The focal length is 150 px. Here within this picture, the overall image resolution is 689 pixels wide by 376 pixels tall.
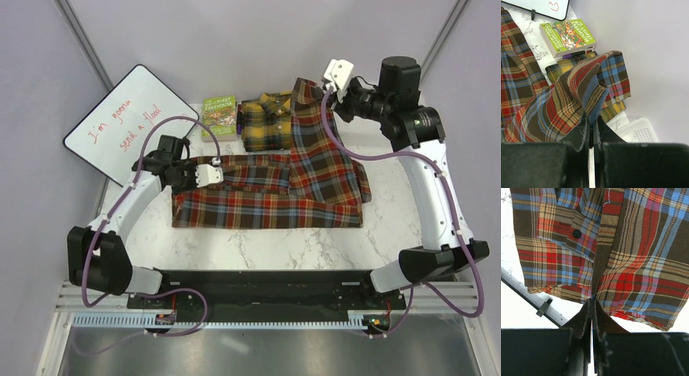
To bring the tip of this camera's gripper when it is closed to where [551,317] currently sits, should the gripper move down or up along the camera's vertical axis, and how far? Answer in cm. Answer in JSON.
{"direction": "down", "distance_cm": 5.8}

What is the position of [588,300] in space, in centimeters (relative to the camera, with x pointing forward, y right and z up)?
(13.7, -0.6, -1.6)

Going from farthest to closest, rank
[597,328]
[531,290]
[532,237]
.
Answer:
[531,290] → [532,237] → [597,328]

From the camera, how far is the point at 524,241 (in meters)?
0.260

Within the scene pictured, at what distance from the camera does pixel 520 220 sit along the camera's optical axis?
247 mm

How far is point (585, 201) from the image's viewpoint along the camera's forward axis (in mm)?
200

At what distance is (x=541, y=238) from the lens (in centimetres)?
24.0

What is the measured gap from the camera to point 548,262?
0.271 meters

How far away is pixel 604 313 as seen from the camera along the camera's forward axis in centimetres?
10.2

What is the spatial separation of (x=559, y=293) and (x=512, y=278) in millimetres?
122

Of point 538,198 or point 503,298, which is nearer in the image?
point 538,198

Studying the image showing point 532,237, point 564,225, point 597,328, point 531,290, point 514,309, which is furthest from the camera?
point 514,309

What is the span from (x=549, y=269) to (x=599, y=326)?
214 millimetres

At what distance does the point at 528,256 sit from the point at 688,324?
29.3 centimetres

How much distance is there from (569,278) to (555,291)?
0.049 meters

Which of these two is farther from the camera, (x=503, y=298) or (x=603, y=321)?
(x=503, y=298)

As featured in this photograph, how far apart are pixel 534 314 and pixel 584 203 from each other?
234mm

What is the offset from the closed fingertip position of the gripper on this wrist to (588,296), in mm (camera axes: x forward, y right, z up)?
(136, -9, -9)

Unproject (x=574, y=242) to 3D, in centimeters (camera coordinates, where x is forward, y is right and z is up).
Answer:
(22.6, -3.0, 5.8)

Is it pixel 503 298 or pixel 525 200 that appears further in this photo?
pixel 503 298

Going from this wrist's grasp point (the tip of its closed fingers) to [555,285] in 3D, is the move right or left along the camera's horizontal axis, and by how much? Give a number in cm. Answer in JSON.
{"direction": "left", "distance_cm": 7.1}

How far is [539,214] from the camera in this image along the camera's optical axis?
0.227m

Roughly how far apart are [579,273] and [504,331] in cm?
23.1

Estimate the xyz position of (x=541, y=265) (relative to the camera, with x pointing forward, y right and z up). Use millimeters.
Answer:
(271, -96, 30)

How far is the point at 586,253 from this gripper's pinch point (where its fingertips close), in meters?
0.101

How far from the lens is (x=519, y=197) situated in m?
0.232

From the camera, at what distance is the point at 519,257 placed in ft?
0.886
